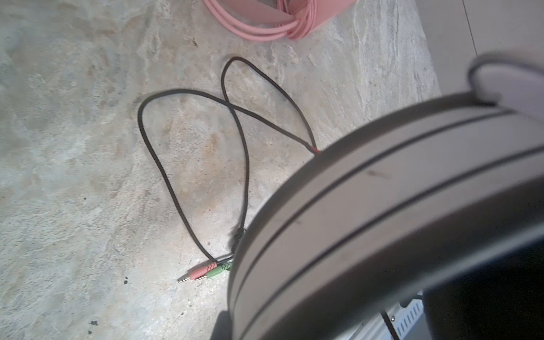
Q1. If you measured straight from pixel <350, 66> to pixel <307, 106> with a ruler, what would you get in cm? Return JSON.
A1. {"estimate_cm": 12.7}

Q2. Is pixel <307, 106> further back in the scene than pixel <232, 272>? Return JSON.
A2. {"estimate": true}

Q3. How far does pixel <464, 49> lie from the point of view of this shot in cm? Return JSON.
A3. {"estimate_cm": 63.0}

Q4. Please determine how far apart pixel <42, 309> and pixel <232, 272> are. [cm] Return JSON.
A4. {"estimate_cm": 25.8}

